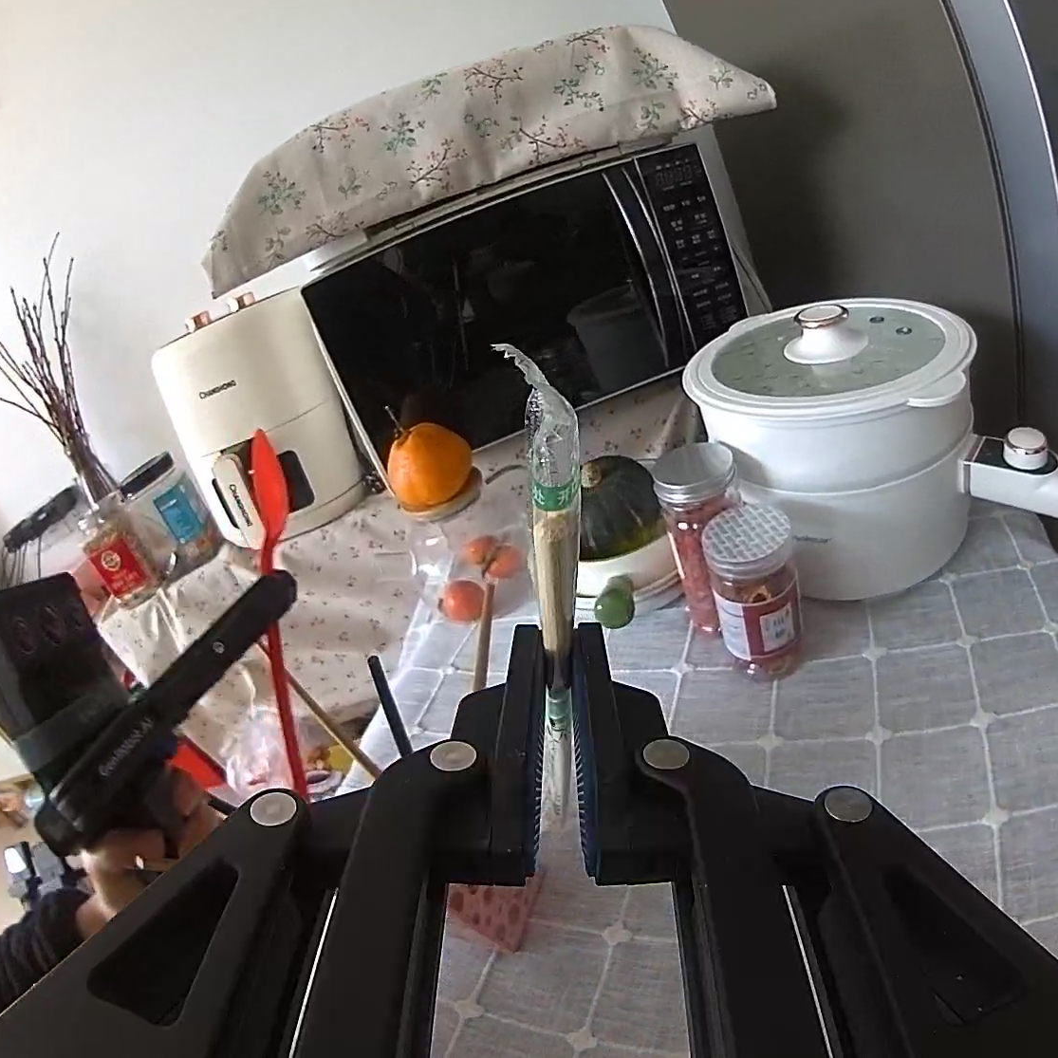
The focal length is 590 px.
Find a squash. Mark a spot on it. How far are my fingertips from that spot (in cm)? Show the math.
Where the fingertips would meet: at (566, 653), depth ≈ 12.9 cm
Squash: at (427, 455), depth ≈ 49.6 cm
Ahead = object depth − fingertip depth = 49.6 − 12.9 = 36.7 cm
Right of the fingertips ≈ -11.7 cm
Down from the fingertips ≈ -6.8 cm
Total distance = √(ahead² + right² + down²) = √(36.7² + (-11.7)² + (-6.8)²) = 39.1 cm
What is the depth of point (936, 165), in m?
0.416
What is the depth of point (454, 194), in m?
0.503
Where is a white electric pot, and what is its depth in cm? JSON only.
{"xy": [839, 404], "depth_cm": 32.1}
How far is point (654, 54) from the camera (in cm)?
46.2
